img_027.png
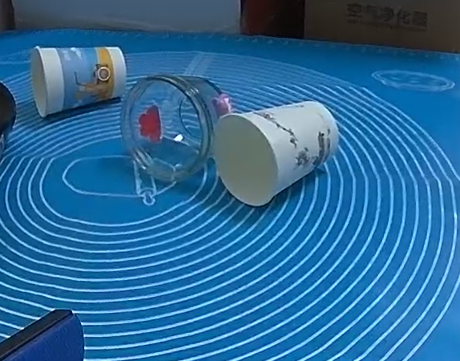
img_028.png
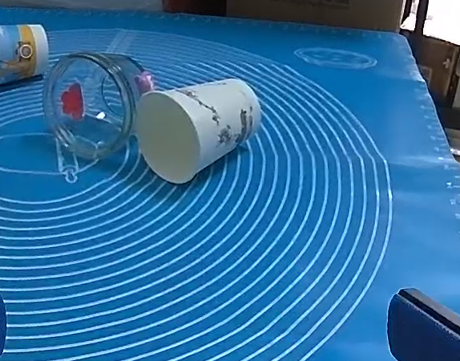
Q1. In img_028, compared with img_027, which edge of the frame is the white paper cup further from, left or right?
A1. right

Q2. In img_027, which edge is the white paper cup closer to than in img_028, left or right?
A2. right

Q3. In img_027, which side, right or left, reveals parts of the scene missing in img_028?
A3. left

